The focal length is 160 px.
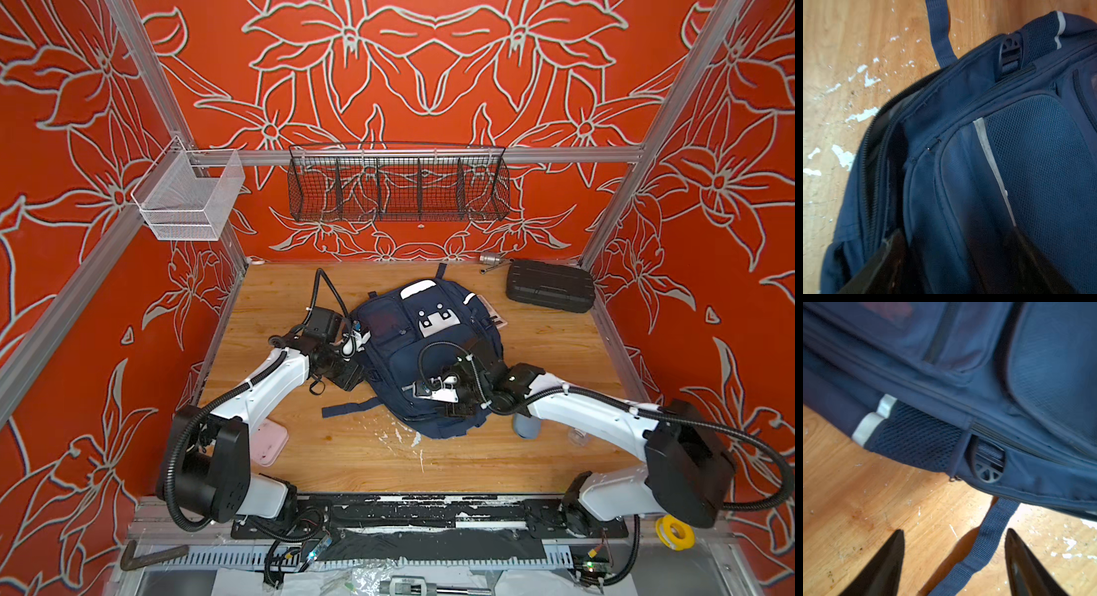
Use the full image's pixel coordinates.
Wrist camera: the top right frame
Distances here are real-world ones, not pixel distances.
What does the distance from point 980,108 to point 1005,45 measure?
7.0 centimetres

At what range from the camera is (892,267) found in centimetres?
8.1

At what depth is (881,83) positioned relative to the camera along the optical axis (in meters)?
0.172

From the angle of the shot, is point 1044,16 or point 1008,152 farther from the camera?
point 1044,16

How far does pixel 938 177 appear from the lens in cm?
11.8

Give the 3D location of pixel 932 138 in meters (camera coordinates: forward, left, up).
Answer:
(0.140, 0.015, 0.007)

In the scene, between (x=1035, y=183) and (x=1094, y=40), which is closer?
(x=1035, y=183)

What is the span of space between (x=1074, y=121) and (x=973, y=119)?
11.0 cm

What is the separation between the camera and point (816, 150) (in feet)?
0.499

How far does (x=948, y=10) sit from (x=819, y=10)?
0.448 feet

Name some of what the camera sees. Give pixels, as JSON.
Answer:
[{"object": "zip", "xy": [865, 157]}]

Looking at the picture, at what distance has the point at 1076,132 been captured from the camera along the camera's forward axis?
0.160 meters

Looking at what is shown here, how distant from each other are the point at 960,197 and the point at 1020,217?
0.052 meters

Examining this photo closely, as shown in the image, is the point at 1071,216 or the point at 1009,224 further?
the point at 1071,216

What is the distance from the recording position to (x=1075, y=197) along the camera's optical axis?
150 millimetres

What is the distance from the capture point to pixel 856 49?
16.9 centimetres

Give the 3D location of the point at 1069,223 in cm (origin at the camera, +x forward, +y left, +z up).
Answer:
(14.3, -10.6, -6.3)

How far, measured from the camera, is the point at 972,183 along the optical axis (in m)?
0.125
